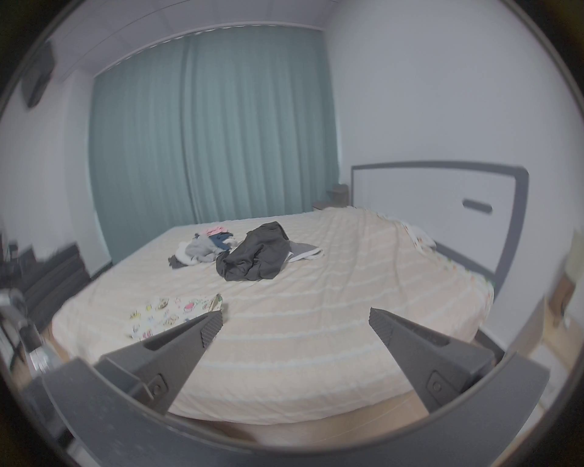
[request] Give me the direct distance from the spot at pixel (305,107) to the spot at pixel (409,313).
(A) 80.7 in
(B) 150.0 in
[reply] A
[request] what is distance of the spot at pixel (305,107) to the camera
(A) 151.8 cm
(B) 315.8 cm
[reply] A
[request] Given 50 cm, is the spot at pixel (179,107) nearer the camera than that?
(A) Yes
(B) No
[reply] B
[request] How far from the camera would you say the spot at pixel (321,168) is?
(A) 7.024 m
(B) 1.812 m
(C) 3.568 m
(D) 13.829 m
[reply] B
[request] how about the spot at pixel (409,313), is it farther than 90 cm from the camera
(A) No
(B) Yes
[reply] A
